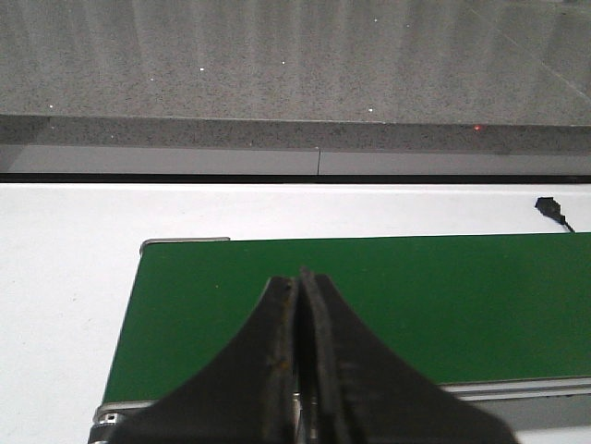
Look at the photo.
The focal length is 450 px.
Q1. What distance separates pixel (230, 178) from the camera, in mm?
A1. About 616mm.

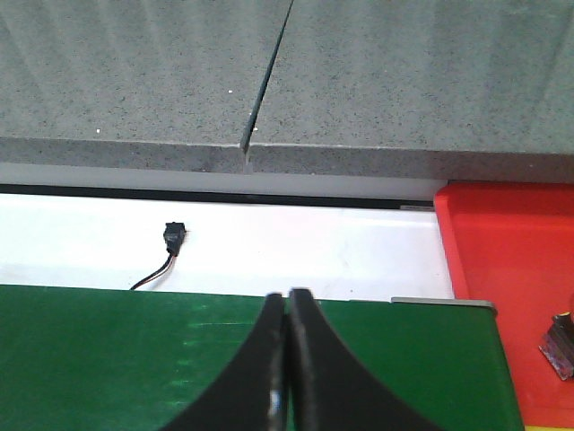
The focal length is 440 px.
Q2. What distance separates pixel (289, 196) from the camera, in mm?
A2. About 539mm.

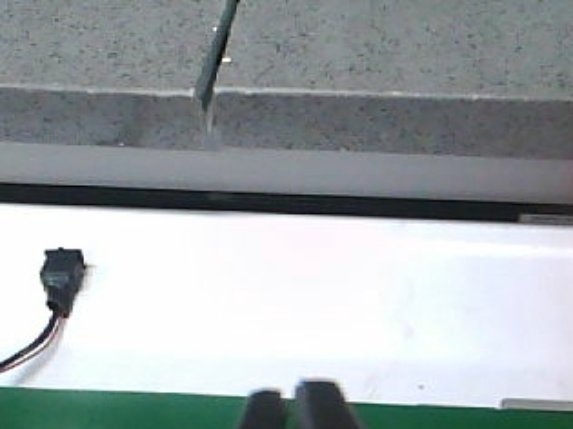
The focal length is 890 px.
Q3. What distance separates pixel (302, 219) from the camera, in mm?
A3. About 533mm.

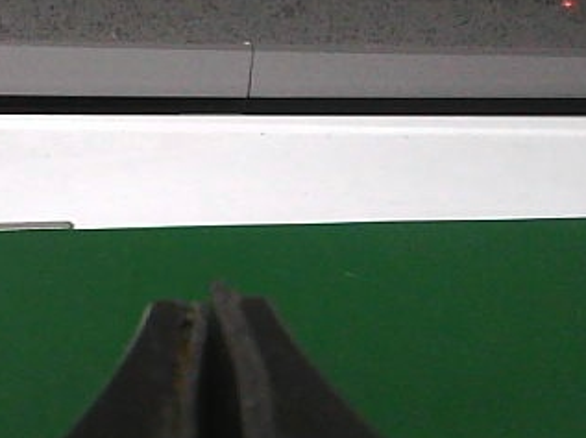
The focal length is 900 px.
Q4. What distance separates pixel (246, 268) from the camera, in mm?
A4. About 406mm.

